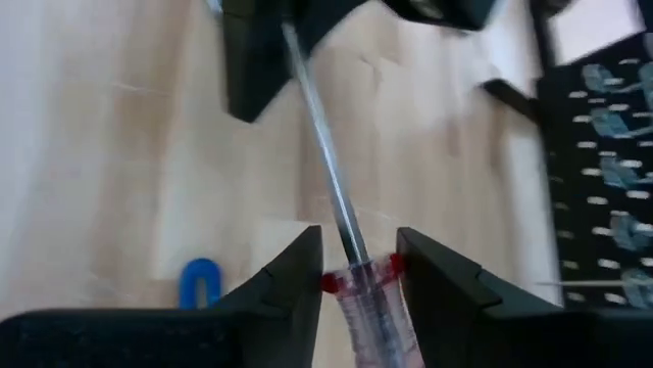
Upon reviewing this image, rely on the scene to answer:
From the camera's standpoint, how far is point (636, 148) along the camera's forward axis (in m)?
0.256

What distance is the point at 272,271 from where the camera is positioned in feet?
0.237

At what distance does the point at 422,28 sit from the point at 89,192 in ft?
0.923

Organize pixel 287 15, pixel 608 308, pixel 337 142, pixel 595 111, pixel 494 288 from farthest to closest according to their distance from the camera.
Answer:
pixel 595 111 > pixel 608 308 > pixel 337 142 > pixel 287 15 > pixel 494 288

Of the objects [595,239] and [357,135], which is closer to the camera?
[357,135]

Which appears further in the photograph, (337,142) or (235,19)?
(337,142)

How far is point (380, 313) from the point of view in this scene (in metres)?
0.091

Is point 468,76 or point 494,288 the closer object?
point 494,288

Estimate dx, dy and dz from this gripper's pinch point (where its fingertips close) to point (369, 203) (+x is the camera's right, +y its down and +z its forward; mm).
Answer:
(15, -6, 102)

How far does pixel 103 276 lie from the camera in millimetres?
126

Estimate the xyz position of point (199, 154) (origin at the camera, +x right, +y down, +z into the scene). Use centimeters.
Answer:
(-6.3, -1.4, 15.8)

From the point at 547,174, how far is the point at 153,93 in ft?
1.088

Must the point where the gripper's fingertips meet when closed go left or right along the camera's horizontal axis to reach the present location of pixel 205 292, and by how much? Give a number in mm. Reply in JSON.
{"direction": "left", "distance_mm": 65}

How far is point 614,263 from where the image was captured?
9.81 inches

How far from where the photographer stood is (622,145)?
0.867 ft

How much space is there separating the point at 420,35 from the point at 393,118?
100mm

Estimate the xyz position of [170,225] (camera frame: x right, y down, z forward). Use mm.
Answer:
(-70, 18, 144)

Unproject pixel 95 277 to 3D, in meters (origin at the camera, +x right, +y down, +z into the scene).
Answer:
(-0.090, 0.035, 0.125)

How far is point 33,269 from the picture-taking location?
11.6cm

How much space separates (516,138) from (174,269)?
0.344 m

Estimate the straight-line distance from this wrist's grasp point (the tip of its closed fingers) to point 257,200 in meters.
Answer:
0.077

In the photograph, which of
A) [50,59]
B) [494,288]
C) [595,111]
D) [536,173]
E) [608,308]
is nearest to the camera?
[494,288]

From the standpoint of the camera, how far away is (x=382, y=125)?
0.234m

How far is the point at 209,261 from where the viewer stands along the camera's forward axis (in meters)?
0.148

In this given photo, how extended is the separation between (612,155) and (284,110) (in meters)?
0.271

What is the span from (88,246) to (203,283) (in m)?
0.046

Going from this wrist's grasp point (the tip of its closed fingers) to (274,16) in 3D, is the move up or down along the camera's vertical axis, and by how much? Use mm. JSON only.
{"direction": "up", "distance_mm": 72}
